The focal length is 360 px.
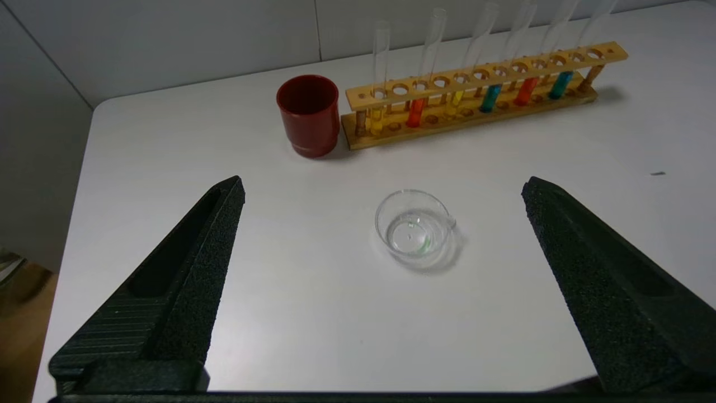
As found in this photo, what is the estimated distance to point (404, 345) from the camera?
38.1 cm

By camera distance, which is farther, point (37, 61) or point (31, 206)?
point (31, 206)

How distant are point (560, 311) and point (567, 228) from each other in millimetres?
362

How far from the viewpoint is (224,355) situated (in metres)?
0.38

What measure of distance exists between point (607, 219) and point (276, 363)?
0.44m

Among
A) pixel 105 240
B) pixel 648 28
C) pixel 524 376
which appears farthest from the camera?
pixel 648 28

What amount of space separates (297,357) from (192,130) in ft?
1.23

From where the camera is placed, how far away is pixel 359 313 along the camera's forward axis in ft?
1.31

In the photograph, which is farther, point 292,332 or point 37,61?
point 37,61

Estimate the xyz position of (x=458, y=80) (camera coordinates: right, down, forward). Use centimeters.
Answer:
(14.0, -15.8, 48.3)

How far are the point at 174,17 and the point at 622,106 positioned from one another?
70.6 centimetres

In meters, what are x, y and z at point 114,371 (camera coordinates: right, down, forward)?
(-0.041, 0.029, 0.061)

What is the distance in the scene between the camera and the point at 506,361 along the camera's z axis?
0.37 metres

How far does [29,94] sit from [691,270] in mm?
973

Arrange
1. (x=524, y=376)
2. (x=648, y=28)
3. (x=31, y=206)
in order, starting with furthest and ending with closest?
(x=31, y=206)
(x=648, y=28)
(x=524, y=376)

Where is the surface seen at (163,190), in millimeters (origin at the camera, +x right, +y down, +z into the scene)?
(-263, -11, 495)

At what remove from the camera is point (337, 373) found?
1.206 feet

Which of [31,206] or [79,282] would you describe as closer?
[79,282]

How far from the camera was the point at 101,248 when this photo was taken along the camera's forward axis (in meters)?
0.45

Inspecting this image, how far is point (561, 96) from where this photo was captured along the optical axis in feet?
1.84

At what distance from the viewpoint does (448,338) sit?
15.08 inches

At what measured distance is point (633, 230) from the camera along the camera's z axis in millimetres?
447

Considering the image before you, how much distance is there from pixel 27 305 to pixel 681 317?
1675 millimetres
